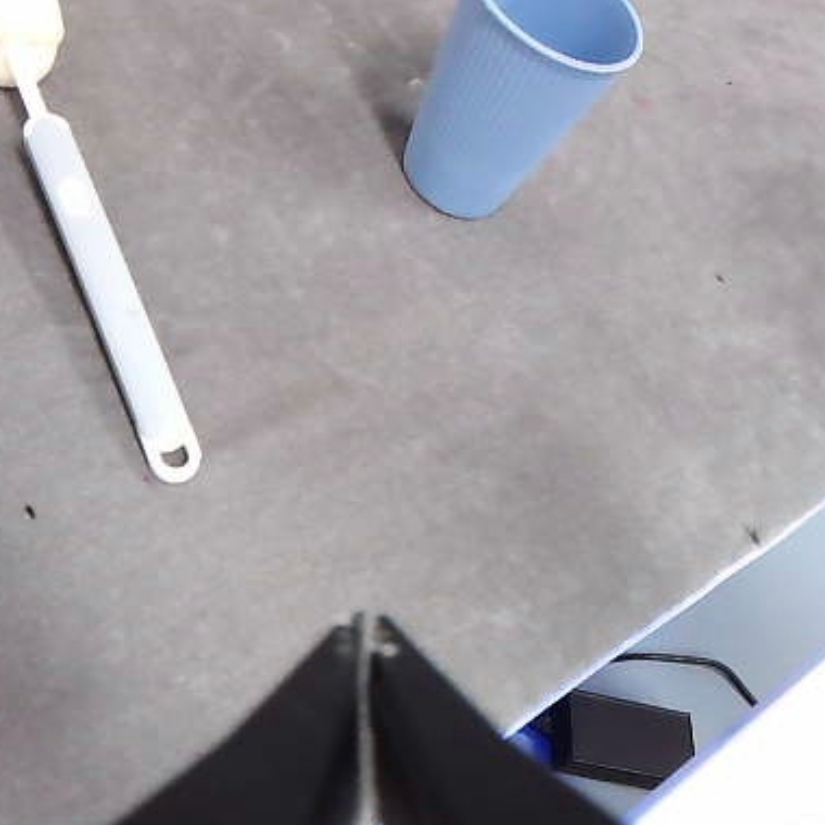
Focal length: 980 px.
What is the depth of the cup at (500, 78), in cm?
42.9
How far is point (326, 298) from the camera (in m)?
0.435
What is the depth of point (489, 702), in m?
0.370
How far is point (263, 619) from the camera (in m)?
0.352
